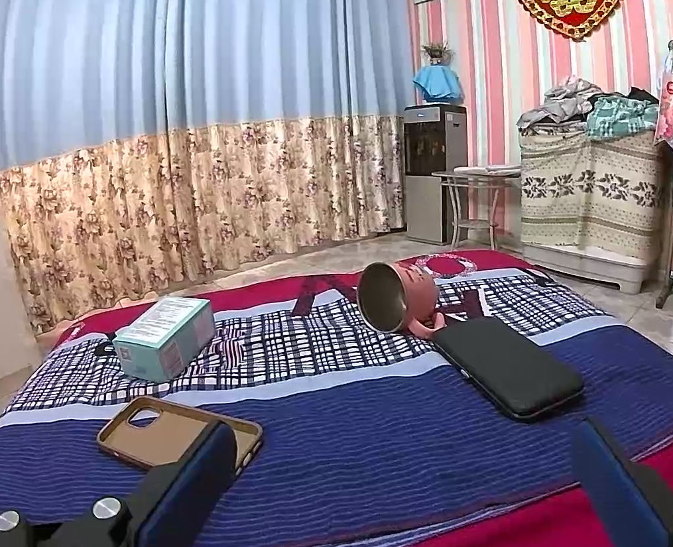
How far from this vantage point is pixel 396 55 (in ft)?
9.620

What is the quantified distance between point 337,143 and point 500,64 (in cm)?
130.2

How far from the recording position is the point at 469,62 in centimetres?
265.6

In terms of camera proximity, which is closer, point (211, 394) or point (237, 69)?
point (211, 394)

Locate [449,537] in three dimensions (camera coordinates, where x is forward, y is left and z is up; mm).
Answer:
(187, -58, -147)

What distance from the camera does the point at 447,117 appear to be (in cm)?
270.2

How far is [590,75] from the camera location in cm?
195.8

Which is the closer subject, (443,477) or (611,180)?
(443,477)

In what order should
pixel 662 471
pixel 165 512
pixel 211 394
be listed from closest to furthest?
pixel 165 512, pixel 662 471, pixel 211 394

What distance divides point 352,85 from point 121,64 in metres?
1.615

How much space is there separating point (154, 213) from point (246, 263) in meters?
0.717

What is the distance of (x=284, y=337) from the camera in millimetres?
441

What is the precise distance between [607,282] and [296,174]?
81.09 inches

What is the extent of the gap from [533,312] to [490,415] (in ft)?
0.661

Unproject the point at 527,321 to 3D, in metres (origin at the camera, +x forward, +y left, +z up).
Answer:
(0.431, -0.218, -0.053)

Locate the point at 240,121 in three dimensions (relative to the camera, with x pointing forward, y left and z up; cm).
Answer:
(243.1, 63.0, 96.4)

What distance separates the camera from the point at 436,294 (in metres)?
0.459

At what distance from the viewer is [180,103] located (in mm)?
2161

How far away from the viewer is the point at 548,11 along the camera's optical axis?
6.663 feet

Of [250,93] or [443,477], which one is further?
[250,93]

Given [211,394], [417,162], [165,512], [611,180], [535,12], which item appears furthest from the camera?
[417,162]

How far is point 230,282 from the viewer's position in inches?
96.60

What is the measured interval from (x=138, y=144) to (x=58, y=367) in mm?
2040
